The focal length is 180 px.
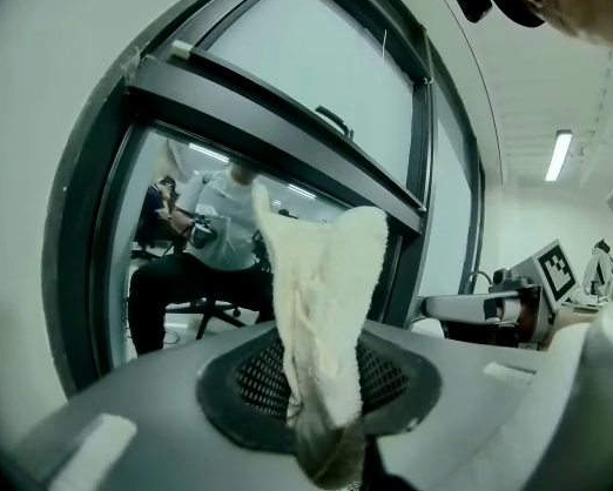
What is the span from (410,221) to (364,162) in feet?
1.027

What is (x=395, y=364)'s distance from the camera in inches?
2.59

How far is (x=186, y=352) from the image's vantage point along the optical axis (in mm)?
61

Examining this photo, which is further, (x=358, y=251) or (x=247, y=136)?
(x=247, y=136)

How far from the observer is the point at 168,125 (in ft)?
0.771

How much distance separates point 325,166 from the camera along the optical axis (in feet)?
1.118

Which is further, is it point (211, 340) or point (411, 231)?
point (411, 231)

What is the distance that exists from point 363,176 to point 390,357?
42.0 centimetres

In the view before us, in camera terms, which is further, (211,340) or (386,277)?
(386,277)

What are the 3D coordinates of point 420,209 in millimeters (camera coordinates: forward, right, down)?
(606, 448, -137)

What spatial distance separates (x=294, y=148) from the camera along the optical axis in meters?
0.299

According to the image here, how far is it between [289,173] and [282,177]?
0.084 ft

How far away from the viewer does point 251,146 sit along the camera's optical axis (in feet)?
0.951

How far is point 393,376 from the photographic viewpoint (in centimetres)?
6.5

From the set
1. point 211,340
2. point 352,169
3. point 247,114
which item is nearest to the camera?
point 211,340

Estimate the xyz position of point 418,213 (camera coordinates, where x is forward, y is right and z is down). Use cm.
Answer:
(60.9, 43.7, -12.3)

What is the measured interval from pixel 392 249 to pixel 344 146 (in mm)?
522

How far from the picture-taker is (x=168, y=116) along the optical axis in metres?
0.213

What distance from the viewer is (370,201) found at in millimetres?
439

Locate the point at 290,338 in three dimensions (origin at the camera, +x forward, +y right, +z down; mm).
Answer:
(87, -9, 49)

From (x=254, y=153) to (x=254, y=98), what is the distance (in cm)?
10.2

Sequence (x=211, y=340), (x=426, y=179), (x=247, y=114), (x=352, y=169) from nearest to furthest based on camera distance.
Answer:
1. (x=211, y=340)
2. (x=247, y=114)
3. (x=352, y=169)
4. (x=426, y=179)

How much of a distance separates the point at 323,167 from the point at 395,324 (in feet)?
2.201
